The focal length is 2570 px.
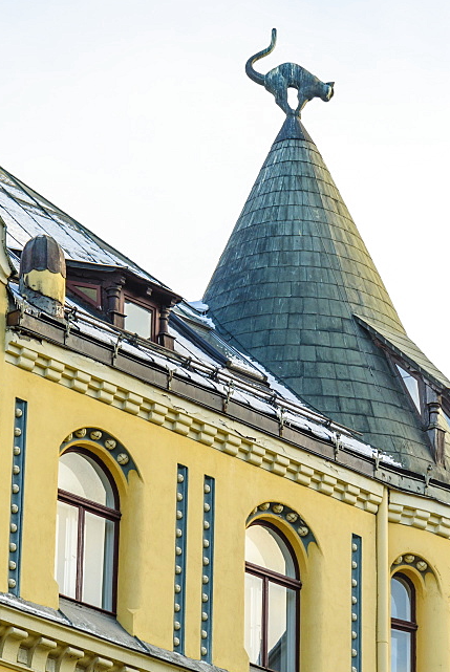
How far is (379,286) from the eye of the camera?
4323 centimetres

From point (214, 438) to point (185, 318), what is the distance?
5.16 meters

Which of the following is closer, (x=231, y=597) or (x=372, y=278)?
(x=231, y=597)

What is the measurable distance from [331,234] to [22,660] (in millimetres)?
12978

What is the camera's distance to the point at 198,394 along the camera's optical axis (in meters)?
36.4

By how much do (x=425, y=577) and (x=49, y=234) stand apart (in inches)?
310

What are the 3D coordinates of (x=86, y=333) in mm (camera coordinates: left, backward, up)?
(1894, -35166, 29)

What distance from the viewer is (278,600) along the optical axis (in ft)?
121

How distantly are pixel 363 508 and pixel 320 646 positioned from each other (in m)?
2.47

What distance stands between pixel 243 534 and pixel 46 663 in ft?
15.0

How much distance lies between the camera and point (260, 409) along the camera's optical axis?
123 ft

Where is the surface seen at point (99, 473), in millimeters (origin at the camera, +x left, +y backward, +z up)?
(1725, -35242, -1883)

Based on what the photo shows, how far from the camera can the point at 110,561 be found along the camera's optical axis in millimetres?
34875

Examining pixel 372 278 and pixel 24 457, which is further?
pixel 372 278

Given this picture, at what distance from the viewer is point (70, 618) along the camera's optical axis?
3344 cm

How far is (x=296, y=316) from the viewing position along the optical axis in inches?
1645

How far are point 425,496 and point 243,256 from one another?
654 cm

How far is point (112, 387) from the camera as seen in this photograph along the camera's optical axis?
35.2 m

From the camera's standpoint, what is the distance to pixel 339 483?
37979 mm

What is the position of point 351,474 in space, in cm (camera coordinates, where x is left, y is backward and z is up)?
(-188, -3816, -206)
